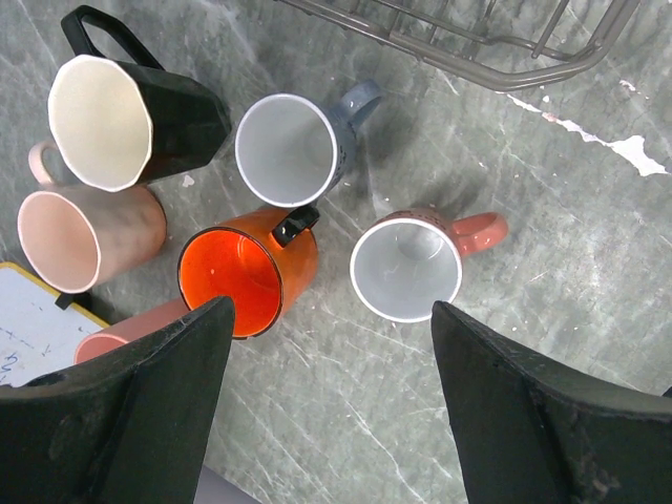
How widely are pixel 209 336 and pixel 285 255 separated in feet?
0.616

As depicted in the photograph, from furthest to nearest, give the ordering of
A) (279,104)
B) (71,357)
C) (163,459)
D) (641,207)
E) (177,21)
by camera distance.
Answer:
(71,357) > (177,21) > (641,207) > (279,104) > (163,459)

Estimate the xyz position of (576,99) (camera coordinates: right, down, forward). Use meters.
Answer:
(0.163, -0.104, 0.273)

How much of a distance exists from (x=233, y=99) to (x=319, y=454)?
363 millimetres

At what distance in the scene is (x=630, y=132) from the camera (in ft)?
0.885

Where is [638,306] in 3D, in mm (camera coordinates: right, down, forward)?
(224, 38, 299)

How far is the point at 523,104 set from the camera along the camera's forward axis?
28.4 cm

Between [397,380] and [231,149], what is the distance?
257 millimetres

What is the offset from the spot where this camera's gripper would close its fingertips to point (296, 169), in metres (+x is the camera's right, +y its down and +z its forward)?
(-0.029, -0.082, 0.156)

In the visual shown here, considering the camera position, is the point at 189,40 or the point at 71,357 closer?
the point at 189,40

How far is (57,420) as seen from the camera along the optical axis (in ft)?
0.152

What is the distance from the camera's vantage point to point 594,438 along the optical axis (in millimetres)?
61

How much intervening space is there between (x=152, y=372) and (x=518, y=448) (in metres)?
0.077

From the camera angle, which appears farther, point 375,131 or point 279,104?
point 375,131

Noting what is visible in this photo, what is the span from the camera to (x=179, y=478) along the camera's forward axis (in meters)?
0.095

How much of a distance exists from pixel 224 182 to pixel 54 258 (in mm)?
165

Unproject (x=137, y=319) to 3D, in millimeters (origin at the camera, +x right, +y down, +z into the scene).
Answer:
(-157, 52, 325)

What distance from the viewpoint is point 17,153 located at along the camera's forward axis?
44.1cm

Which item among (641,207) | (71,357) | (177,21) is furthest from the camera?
(71,357)

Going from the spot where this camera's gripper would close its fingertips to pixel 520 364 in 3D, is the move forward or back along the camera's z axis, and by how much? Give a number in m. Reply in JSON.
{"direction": "back", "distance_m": 0.057}

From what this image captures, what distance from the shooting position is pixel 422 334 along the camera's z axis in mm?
359

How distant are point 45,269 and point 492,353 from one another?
387 mm

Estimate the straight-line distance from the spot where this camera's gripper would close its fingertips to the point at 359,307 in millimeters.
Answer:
223

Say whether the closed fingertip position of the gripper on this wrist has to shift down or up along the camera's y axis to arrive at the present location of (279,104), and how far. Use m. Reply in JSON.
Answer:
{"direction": "up", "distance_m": 0.113}

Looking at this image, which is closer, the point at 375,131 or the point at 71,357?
the point at 375,131

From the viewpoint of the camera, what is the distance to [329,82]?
0.319m

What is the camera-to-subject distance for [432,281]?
0.304 metres
